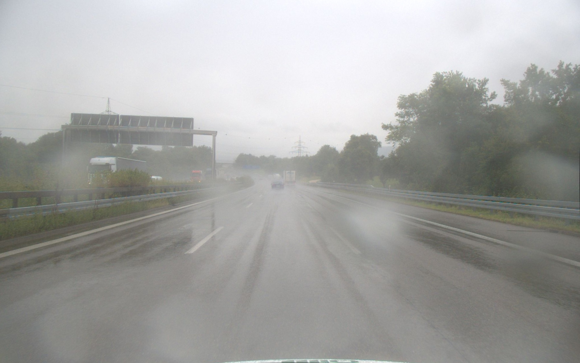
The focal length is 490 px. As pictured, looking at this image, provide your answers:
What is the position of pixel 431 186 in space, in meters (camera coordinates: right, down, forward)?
(13.22, 0.69, 47.05)

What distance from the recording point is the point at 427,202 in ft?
107

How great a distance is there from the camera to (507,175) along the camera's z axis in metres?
39.6

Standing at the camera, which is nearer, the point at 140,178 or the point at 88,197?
the point at 88,197

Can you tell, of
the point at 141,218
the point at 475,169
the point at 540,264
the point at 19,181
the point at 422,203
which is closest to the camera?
the point at 540,264

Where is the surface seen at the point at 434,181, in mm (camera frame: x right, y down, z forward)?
(13549, 224, 47403)

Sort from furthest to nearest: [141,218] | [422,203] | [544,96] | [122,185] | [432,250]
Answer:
[544,96]
[422,203]
[122,185]
[141,218]
[432,250]

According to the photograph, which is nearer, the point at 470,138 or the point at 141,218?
the point at 141,218

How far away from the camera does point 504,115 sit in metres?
59.8

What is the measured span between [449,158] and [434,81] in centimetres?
1156

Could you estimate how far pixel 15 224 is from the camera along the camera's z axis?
485 inches

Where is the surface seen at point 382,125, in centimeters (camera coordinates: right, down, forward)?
(1311, -746, 7276)

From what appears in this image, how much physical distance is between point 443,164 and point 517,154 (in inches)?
589

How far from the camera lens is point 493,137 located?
47106 millimetres

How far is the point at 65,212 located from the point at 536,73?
6989 centimetres

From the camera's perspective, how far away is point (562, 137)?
42.7m

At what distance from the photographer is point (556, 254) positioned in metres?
10.4

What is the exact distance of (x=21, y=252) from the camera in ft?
34.2

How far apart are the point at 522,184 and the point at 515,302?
37.1 m

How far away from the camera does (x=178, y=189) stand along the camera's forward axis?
3448 centimetres

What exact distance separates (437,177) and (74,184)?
35.6m

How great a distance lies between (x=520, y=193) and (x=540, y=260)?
2917cm

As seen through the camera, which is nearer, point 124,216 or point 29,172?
point 29,172
